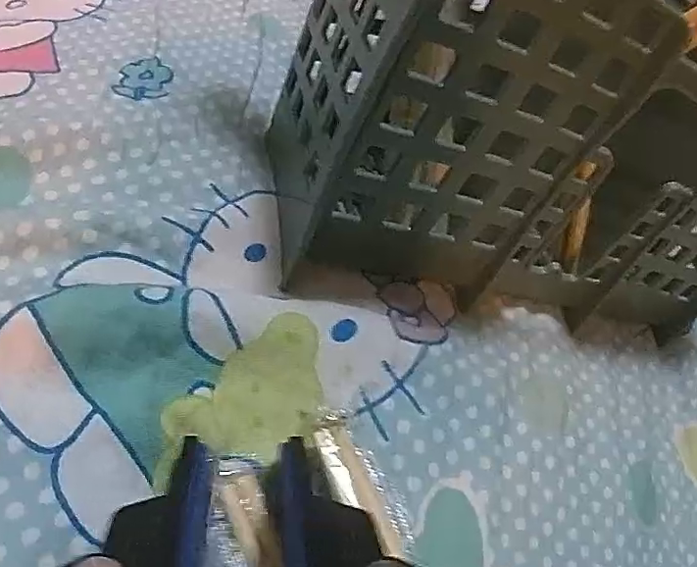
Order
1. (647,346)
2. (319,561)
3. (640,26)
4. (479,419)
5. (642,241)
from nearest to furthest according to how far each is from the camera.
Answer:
(319,561) < (640,26) < (479,419) < (642,241) < (647,346)

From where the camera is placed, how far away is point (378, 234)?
159 millimetres

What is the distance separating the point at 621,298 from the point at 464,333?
0.244ft

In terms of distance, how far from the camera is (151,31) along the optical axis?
20.5 cm

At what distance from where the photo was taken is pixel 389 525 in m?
0.125

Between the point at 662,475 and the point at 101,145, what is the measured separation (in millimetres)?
206

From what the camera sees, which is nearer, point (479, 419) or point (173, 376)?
point (173, 376)

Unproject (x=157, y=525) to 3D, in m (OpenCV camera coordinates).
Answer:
(-0.029, 0.038, 0.086)

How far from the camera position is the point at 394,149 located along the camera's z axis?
0.137 meters

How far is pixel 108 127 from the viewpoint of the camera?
16.3 centimetres

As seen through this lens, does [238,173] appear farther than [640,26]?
Yes

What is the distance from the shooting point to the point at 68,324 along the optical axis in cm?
12.1

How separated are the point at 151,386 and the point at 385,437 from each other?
0.183 feet

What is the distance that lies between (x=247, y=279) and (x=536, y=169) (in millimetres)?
80

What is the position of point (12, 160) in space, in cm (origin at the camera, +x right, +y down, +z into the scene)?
(-8.8, -3.4, 14.1)

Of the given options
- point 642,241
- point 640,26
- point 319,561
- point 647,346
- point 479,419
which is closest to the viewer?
point 319,561

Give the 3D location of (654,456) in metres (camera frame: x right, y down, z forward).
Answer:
(0.107, 0.056, 0.182)

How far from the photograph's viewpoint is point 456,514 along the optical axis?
13.6 cm

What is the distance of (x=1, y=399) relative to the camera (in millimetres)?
104

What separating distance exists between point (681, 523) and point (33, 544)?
0.192 meters

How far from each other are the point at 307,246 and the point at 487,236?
0.053 meters

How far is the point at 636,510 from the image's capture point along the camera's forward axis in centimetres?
16.4

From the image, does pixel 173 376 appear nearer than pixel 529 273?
Yes
